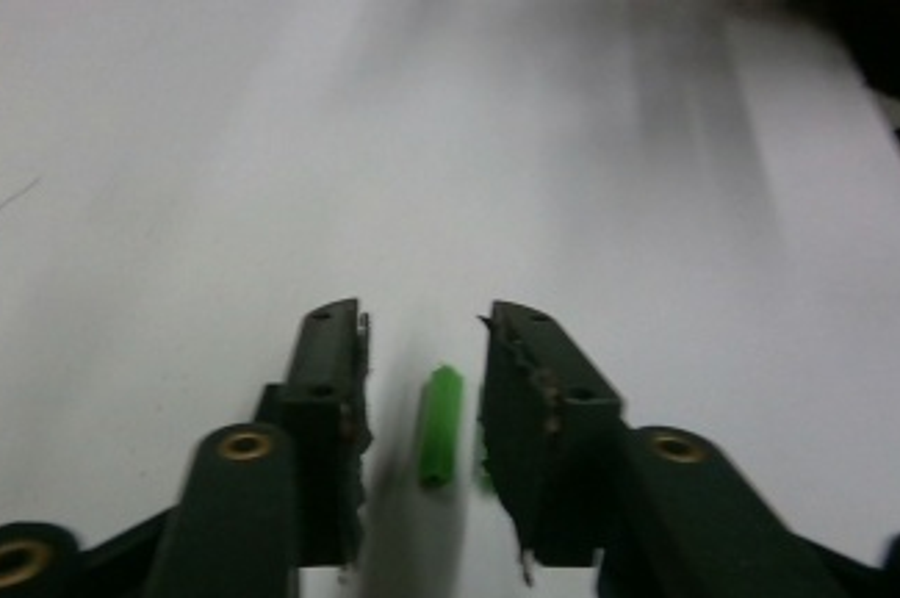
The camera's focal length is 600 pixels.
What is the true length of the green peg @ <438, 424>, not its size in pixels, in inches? 1.0 inches
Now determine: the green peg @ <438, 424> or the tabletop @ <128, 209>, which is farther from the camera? the tabletop
